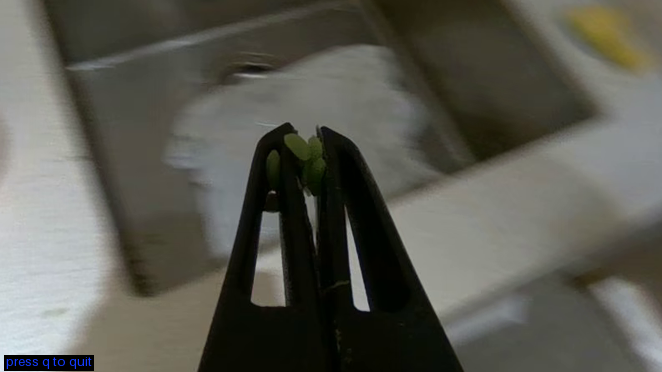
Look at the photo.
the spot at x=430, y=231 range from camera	48.2 cm
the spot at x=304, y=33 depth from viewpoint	82.4 cm
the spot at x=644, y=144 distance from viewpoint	58.1 cm
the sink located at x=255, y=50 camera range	78.8 cm
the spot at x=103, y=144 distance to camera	65.6 cm
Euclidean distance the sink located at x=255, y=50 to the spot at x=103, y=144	26.5 cm
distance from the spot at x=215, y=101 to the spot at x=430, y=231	37.3 cm
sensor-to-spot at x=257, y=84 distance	74.6 cm
